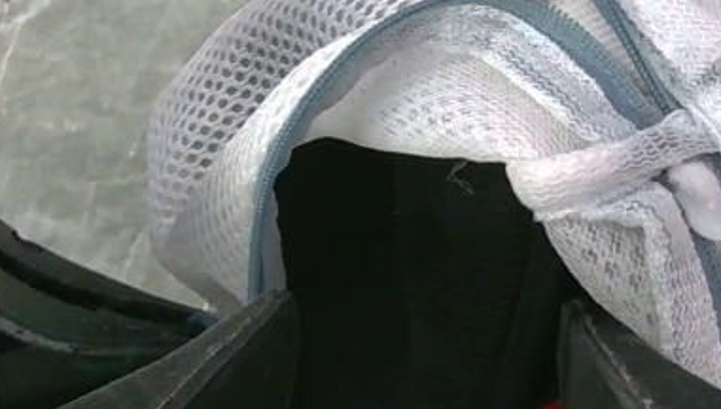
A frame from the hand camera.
[request] What distance is there between the spot at pixel x=53, y=84 and the spot at pixel x=460, y=42, in inches? Format: JSON
[reply] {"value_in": 10.0}
[request] Looking at this photo, is the spot at pixel x=508, y=262 farther from the camera than the spot at pixel x=159, y=394? Format: JSON
[reply] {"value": true}
[request] In terms of distance to the camera, which is greater: the spot at pixel x=460, y=42 or the spot at pixel x=322, y=322? Format: JSON
[reply] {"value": "spot at pixel x=322, y=322"}
[request] Tell me the distance from the viewpoint to the spot at pixel x=25, y=182. [inches] Format: JSON
[reply] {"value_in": 14.2}
[request] Where along the depth axis is the spot at pixel x=496, y=243, counting from the camera, in inches? Format: JSON
[reply] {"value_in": 6.1}
[request] Tell me the distance from the viewpoint to the spot at pixel x=53, y=84. [inches] Format: JSON
[reply] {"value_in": 13.8}
[request] how far between the spot at pixel x=322, y=322 and the spot at pixel x=496, y=243
[inches] Format: JSON
[reply] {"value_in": 1.6}
